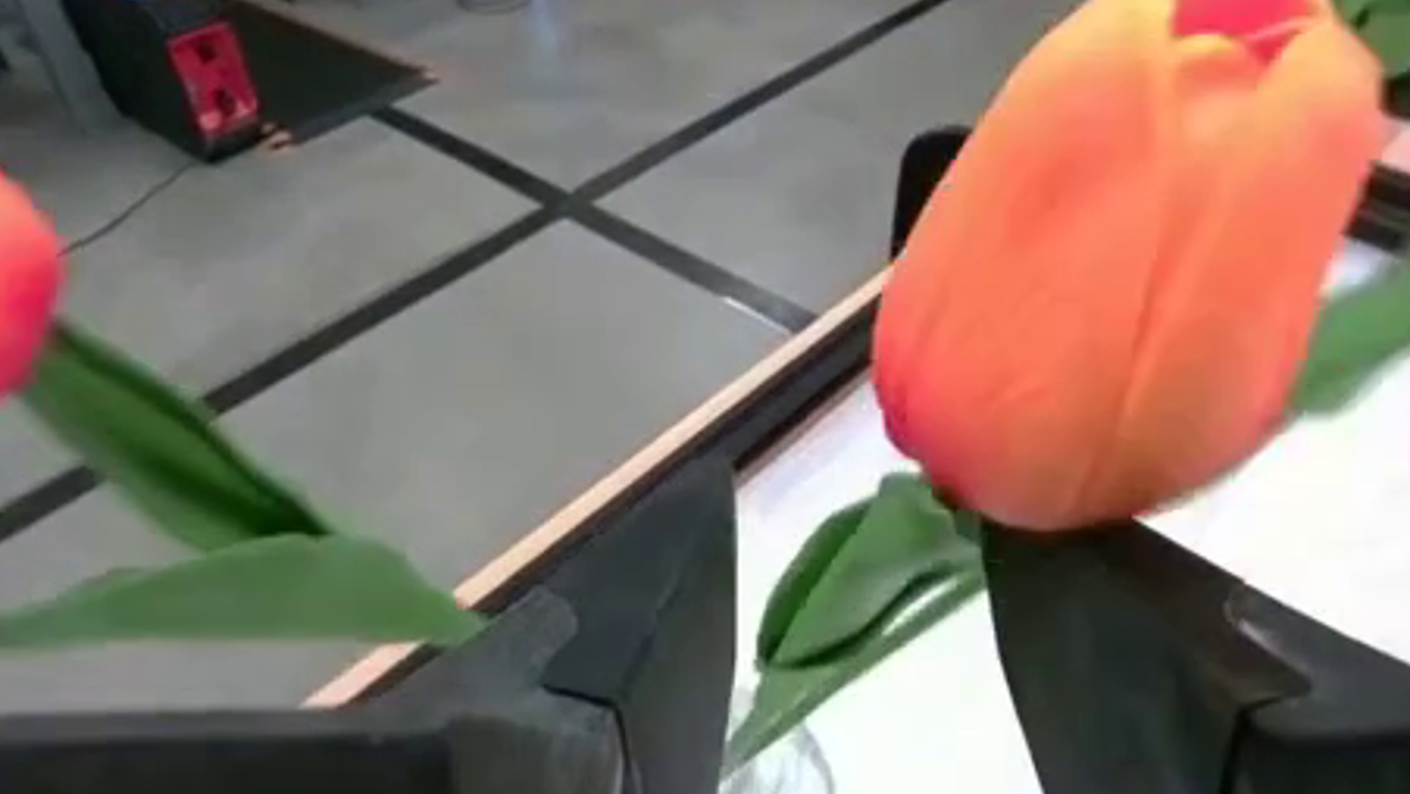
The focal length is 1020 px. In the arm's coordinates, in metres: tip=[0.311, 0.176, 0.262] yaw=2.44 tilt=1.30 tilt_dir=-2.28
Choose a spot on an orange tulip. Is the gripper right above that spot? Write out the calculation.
Orange tulip: at (1102, 301)
Where the gripper would land: (860, 507)
Gap right in the picture ≈ 0.016 m
Gap up in the picture ≈ -0.013 m (measured parallel to the ground, though from here the point appears above the landing spot)
Picture right, in the arm's axes = (cos(yaw), sin(yaw)) = (cos(2.44), sin(2.44)) = (-0.764, 0.645)
Picture up, in the arm's axes = (-sin(yaw), cos(yaw)) = (-0.645, -0.764)
Move = gap right × picture right + gap up × picture up = 0.016 × (-0.764, 0.645) + (-0.013) × (-0.645, -0.764) = (-0.004, 0.020) m
New position = tip + move = (0.311, 0.176) + (-0.004, 0.020) = (0.307, 0.196) m
Length of the move = √((-0.004)² + 0.020²) = 0.02040 m
Lined up (within 0.02 m)? 0.02040 ≥ 0.02, so no
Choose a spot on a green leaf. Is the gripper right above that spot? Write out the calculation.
Green leaf: at (279, 586)
Where the gripper would land: (860, 507)
Gap right in the picture ≈ -0.079 m
Gap up in the picture ≈ 0.018 m (measured parallel to the ground, though from here the point appears below the landing spot)
Picture right, in the arm's axes = (cos(yaw), sin(yaw)) = (cos(2.44), sin(2.44)) = (-0.764, 0.645)
Picture up, in the arm's axes = (-sin(yaw), cos(yaw)) = (-0.645, -0.764)
Move = gap right × picture right + gap up × picture up = -0.079 × (-0.764, 0.645) + 0.018 × (-0.645, -0.764) = (0.049, -0.065) m
New position = tip + move = (0.311, 0.176) + (0.049, -0.065) = (0.360, 0.111) m
Length of the move = √(0.049² + (-0.065)²) = 0.081 m
Lined up (within 0.02 m)? 0.081 ≥ 0.02, so no
